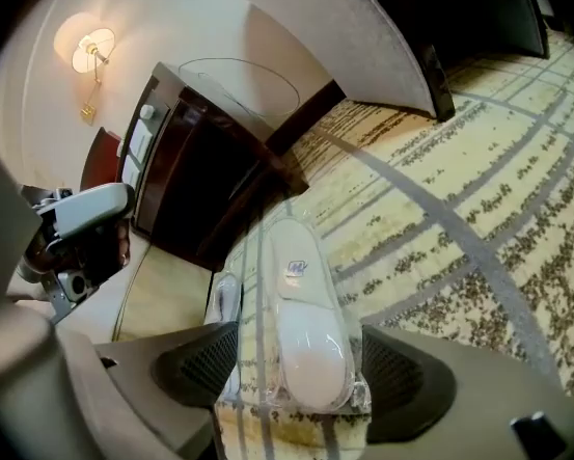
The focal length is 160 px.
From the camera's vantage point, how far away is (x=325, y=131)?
1.839ft

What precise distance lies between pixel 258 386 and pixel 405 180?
1.382 feet

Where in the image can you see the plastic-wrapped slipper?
(302, 319)

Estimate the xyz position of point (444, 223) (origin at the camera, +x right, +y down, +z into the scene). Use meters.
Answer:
(0.183, -0.012, 0.133)

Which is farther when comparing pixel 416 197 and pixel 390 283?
pixel 416 197

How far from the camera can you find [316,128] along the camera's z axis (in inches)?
26.39

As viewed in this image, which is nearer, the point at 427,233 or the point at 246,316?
the point at 427,233

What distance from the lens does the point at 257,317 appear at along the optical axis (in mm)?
296

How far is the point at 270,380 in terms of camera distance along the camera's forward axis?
0.19 m

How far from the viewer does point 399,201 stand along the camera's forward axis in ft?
0.65

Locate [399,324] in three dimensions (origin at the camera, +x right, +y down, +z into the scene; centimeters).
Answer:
(11.5, 9.5, 12.1)

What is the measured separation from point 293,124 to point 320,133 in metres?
0.24

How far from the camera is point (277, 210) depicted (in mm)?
479

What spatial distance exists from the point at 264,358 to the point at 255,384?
0.178 ft

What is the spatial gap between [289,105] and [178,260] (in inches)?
33.97

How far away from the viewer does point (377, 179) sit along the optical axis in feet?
0.82

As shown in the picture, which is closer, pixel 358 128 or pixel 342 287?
pixel 342 287

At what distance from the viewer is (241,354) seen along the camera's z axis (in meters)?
0.27
